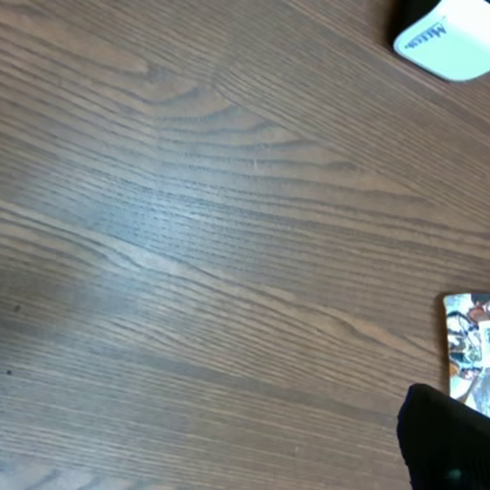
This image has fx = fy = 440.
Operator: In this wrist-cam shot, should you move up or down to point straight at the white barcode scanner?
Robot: up
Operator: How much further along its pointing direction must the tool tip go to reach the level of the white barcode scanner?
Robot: 29.6cm
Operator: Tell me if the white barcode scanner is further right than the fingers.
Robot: yep
